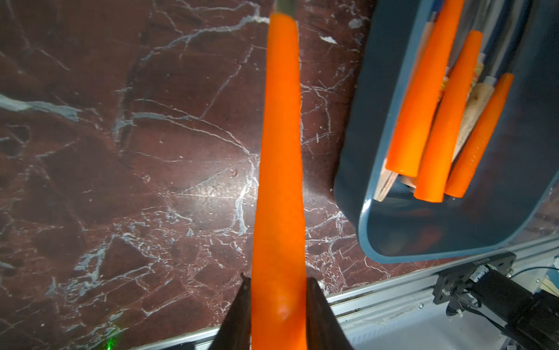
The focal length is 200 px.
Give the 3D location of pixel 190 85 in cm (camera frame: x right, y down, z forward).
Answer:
(-6.8, -6.5, 15.2)

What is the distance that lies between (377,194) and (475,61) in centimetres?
13.9

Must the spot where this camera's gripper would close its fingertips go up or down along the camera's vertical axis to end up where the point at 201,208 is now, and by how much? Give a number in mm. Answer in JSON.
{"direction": "up", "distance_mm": 20}

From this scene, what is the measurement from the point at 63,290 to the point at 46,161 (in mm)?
115

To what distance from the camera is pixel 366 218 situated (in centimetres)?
14.9

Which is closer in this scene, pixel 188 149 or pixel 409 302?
pixel 188 149

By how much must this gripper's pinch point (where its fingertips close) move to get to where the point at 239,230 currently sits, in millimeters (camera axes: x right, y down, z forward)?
(-42, 5, 112)

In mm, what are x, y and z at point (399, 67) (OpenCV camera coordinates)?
(73, -61, 119)

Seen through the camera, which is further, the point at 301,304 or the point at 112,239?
the point at 112,239

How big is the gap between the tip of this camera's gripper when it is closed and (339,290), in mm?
239

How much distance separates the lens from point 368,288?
1.007ft

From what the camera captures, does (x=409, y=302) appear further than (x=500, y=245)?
Yes

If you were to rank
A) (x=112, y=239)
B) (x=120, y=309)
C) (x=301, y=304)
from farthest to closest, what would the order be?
(x=120, y=309)
(x=112, y=239)
(x=301, y=304)

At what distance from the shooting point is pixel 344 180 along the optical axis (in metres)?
0.182

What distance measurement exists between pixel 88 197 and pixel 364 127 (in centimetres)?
22.7

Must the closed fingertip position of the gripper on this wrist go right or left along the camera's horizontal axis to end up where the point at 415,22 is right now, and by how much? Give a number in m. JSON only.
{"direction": "right", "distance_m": 0.076}

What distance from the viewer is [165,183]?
0.171 metres

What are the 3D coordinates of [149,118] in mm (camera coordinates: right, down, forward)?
(-100, -40, 151)

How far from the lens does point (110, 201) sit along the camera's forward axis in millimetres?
163

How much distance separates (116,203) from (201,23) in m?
0.151

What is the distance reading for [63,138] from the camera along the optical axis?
0.141 metres

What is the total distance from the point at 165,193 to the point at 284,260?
0.452ft

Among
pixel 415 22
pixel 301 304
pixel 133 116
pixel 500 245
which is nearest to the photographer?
pixel 301 304

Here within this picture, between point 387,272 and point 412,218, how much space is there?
11.2 cm

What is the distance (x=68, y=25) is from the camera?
123 mm

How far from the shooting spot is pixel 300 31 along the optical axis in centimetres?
16.0

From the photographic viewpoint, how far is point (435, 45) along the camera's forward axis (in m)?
0.156
